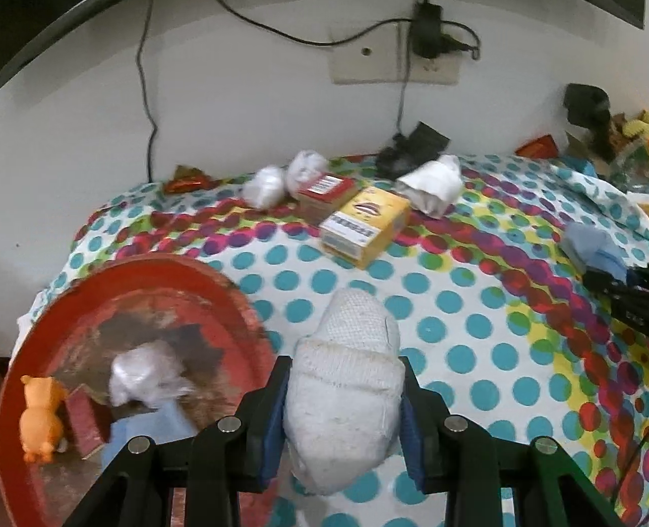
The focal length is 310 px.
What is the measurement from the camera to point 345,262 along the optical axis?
0.293 metres

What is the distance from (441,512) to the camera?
13.7 cm

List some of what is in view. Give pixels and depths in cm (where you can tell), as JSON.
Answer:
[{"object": "rolled white sock", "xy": [345, 388], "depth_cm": 9.0}, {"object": "red-and-white small box", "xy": [328, 189], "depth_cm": 30.4}, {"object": "red tray", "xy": [42, 322]}]

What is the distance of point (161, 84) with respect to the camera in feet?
1.070

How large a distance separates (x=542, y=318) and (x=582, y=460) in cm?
13.4

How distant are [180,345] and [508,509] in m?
0.285

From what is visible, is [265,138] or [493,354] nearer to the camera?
[493,354]

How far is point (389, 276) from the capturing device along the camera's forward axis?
279mm

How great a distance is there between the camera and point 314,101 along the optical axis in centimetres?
37.5

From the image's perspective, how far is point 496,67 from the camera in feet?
1.082

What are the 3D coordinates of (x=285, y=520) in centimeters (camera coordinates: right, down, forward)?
(-2.8, 16.1, 14.6)

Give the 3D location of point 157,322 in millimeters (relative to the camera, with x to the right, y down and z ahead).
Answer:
(-162, 54, 265)

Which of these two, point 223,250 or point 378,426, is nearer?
point 378,426

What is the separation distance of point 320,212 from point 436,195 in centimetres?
11.9

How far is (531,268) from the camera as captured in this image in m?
0.266

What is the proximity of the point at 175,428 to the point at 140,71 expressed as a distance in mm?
406

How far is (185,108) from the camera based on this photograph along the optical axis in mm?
359

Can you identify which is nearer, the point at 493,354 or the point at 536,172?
the point at 493,354
